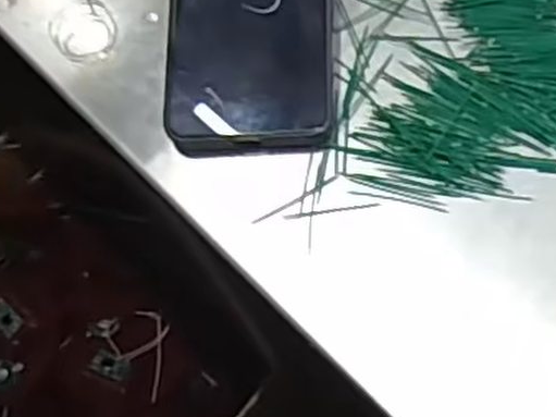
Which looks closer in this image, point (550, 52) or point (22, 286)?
point (550, 52)

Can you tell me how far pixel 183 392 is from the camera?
0.825 m

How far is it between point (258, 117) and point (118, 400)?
454 millimetres

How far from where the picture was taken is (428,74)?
0.389 metres

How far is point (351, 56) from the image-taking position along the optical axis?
39.9 centimetres

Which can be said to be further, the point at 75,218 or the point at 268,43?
the point at 75,218

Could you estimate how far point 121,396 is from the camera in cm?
76.6

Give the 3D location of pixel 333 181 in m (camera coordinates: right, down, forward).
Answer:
(0.027, -0.013, 0.382)

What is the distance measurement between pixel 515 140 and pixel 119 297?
0.556m

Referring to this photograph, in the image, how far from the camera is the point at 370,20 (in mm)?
403

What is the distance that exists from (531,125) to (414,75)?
0.199 feet

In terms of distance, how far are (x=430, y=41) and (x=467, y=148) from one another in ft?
0.193

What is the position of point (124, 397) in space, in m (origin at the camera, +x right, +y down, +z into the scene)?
(-0.136, 0.172, 0.766)

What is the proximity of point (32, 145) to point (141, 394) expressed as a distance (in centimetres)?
26.0

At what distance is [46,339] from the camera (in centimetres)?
80.6

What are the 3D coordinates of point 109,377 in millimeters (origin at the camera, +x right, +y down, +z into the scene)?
(-151, 155, 775)

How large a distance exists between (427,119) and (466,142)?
2.1 centimetres

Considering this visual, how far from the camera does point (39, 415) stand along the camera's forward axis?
803 millimetres

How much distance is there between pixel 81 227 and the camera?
0.835 meters

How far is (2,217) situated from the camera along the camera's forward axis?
0.842 metres
